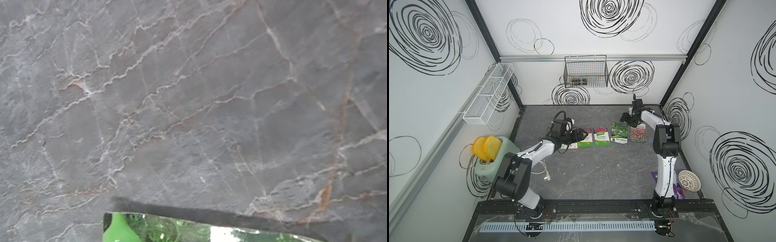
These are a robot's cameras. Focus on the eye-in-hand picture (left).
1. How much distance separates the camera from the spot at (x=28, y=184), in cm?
18.9 cm.
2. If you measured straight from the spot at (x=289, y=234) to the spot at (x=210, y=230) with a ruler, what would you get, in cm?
Estimated: 3.6 cm.
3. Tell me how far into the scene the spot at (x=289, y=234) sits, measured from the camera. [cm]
Its depth is about 11.4 cm.
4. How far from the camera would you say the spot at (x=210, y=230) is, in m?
The depth is 0.131 m.
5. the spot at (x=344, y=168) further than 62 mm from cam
Yes
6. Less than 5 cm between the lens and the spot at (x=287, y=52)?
No
